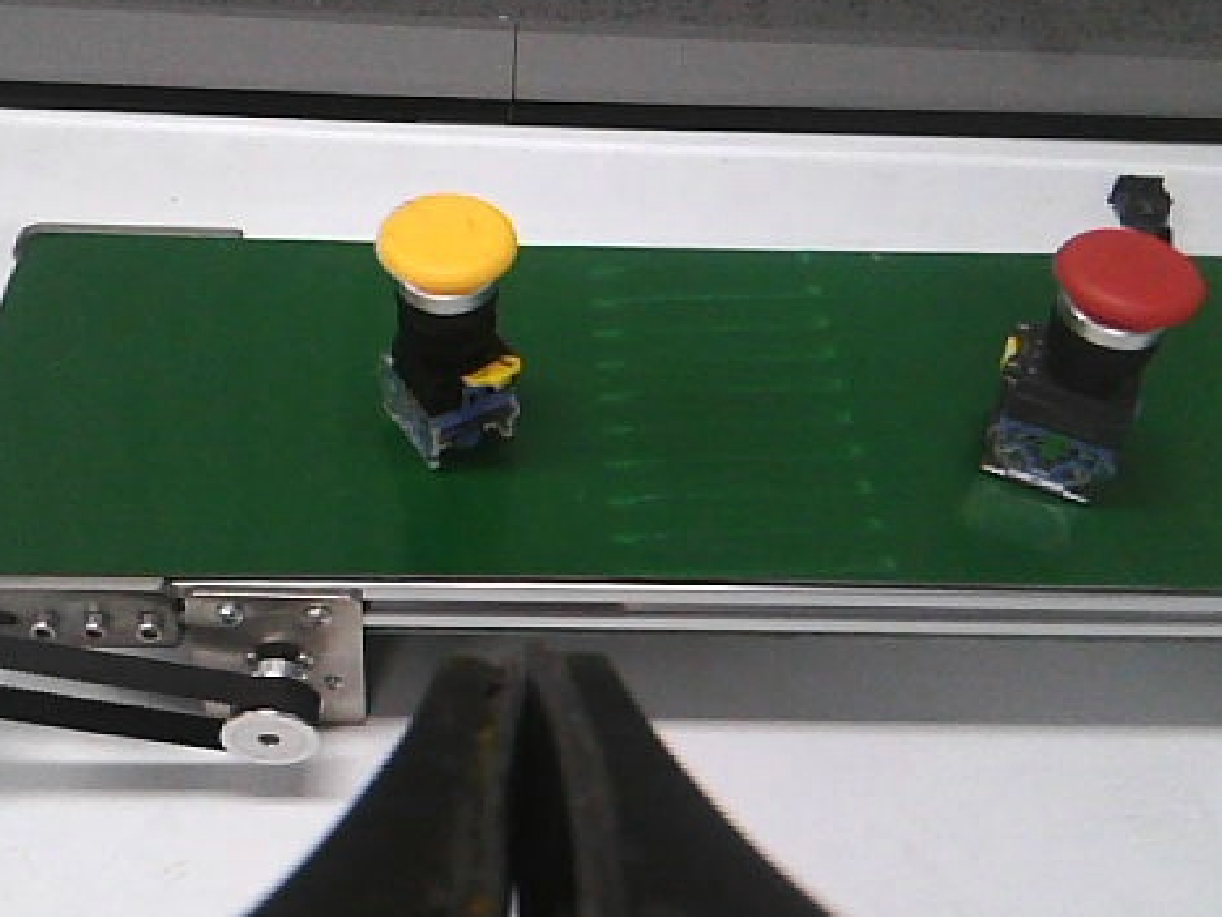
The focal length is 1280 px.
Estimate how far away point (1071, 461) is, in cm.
37.4
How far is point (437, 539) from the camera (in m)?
0.363
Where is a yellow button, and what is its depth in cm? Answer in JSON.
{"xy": [447, 244], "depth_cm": 33.8}
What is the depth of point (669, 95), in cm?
61.8
